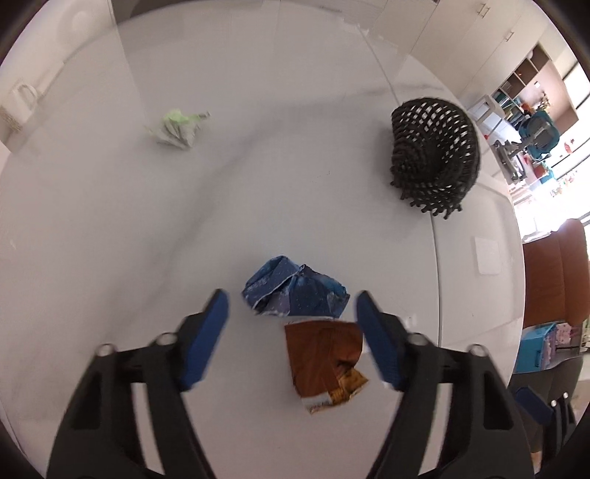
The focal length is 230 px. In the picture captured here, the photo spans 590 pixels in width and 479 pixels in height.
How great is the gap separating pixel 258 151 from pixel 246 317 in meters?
0.13

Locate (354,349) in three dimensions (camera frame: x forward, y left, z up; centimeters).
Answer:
(12.9, -4.1, -7.0)

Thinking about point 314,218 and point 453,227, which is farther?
point 453,227

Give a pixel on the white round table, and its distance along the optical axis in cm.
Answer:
(257, 177), 17.0 cm

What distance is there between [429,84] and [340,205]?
0.36 metres

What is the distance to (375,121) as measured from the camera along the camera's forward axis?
0.21 m

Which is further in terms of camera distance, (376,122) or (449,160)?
(376,122)

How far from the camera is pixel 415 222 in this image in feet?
0.60

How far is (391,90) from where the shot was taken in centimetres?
24.8

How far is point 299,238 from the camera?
0.16m

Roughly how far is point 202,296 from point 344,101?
23.8 centimetres

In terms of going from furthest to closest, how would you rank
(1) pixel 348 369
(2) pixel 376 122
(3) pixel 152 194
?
(2) pixel 376 122 → (3) pixel 152 194 → (1) pixel 348 369

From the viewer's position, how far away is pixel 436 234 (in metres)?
0.18

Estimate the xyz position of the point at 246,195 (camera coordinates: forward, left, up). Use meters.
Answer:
(0.164, 0.033, 0.033)

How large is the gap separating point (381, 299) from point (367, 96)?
0.24 m

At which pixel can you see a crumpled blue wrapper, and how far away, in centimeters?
(295, 292), 12.0 centimeters

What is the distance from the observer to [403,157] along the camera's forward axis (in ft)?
0.57

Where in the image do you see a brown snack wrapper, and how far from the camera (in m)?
(326,362), 0.125 m

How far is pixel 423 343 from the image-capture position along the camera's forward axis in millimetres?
66

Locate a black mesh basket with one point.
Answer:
(433, 151)

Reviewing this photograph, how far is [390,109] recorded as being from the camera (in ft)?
0.75

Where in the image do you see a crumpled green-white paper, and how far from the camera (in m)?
(177, 129), 0.168 m
